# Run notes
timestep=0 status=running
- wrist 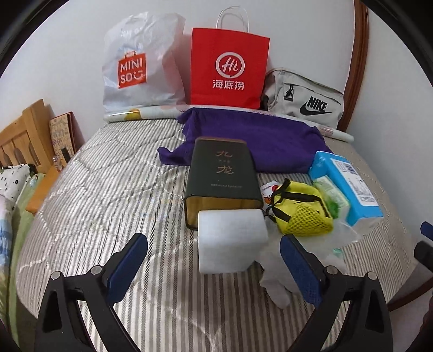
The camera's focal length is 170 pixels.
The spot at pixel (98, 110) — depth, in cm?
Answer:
51.4 centimetres
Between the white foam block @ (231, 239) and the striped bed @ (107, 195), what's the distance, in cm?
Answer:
21.3 centimetres
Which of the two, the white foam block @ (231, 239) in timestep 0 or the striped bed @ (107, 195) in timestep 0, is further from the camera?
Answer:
The striped bed
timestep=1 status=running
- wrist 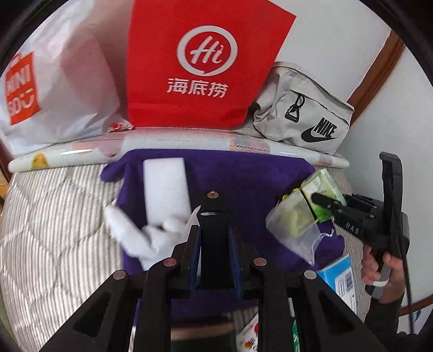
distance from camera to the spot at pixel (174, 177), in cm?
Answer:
19.1 centimetres
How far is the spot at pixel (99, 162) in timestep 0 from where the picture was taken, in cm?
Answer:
27.9 centimetres
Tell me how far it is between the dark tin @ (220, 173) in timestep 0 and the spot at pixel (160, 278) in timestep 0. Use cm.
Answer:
13.2 centimetres
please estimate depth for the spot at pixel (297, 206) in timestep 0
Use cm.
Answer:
16.1 centimetres
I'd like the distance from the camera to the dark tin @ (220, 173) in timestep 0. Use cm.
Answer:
17.9 centimetres
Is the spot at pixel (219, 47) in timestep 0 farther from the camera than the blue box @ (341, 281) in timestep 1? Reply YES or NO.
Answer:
YES
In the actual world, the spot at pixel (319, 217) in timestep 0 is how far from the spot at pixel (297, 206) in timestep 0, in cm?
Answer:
2.8 centimetres
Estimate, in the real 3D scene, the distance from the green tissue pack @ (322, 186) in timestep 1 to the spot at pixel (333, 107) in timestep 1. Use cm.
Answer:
25.3 centimetres
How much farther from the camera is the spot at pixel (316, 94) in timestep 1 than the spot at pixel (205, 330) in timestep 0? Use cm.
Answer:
15.5 centimetres
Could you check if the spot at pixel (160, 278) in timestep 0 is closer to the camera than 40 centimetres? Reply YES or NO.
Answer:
YES
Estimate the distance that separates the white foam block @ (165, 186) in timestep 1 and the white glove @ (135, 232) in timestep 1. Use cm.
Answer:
6.4 centimetres
